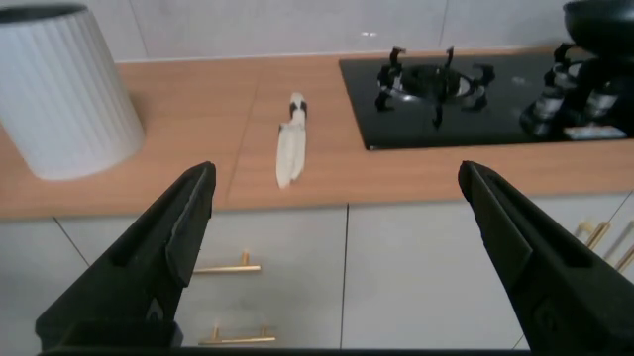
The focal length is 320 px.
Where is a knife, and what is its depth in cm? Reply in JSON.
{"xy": [290, 149], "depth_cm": 45.9}
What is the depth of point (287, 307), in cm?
59.7
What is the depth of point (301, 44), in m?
0.853
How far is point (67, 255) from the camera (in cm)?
46.3
